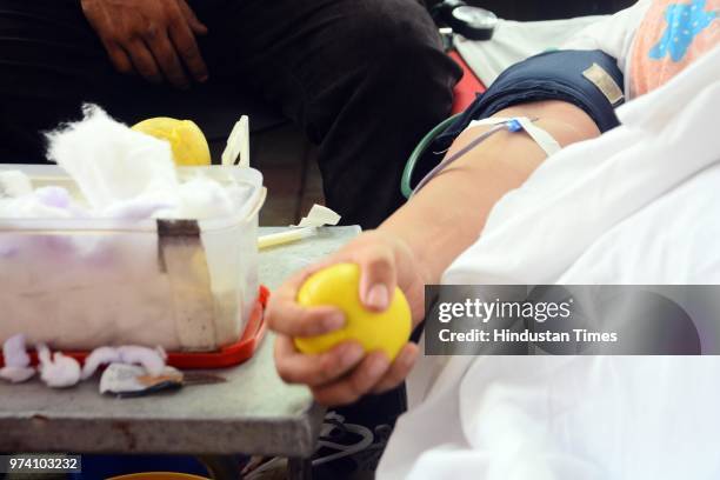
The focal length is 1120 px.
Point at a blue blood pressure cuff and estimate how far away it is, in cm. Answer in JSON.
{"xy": [545, 84], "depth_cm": 89.8}
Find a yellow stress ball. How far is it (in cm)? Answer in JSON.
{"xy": [354, 313], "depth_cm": 61.6}
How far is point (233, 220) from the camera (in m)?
0.710
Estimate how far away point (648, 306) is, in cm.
65.3
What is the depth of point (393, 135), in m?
1.108
